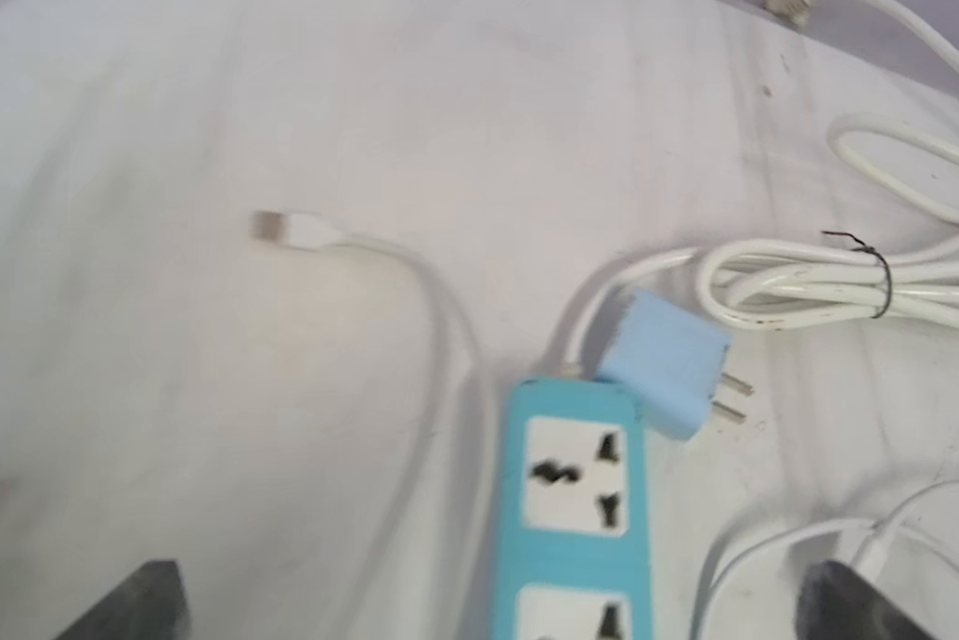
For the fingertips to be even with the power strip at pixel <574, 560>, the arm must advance 80 mm.
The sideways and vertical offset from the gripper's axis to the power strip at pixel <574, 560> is 23 mm to the right and 95 mm down.
